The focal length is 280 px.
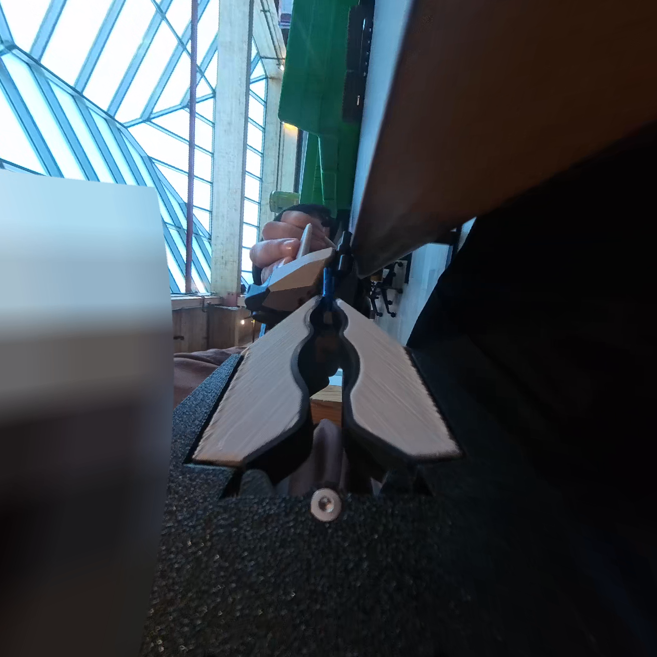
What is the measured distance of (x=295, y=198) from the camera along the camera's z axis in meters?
0.746

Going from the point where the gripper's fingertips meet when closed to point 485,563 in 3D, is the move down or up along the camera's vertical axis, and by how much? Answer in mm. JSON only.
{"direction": "down", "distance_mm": 52}

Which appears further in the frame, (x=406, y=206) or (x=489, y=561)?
(x=406, y=206)

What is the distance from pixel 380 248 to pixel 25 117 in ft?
22.388

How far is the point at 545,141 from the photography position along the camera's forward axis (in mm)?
45

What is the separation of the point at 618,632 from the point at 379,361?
0.067 metres

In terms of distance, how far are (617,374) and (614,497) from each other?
0.059 m

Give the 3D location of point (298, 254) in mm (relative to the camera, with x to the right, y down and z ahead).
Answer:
(-22, -54, 200)

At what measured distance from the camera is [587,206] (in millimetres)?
189

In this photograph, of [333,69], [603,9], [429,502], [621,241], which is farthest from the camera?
[333,69]

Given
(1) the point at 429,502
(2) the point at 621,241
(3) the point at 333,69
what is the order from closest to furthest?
(1) the point at 429,502 < (2) the point at 621,241 < (3) the point at 333,69

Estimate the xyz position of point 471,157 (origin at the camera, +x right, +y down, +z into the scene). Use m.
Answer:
(0.026, -0.032, 0.051)

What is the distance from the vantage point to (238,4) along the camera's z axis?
4.592 m

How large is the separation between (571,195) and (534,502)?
0.239m

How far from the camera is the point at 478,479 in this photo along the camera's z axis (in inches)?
2.36

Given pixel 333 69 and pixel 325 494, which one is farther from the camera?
pixel 333 69

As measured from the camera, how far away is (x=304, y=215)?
243 millimetres

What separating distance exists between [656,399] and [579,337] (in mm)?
59

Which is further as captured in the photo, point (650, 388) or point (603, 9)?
point (650, 388)

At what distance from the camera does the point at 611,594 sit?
86mm

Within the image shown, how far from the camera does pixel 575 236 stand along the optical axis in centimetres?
18.6

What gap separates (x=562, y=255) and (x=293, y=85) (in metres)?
0.361

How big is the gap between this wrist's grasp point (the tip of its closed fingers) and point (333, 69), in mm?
375

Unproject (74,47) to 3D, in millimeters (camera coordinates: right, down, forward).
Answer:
(-4224, -4661, 4576)

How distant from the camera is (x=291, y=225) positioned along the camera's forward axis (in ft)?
0.776

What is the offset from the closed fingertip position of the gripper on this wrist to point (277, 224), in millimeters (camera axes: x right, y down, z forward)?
(-44, -76, 87)

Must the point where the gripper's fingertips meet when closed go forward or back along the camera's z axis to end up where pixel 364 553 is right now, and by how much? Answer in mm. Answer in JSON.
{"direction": "back", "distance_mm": 107}
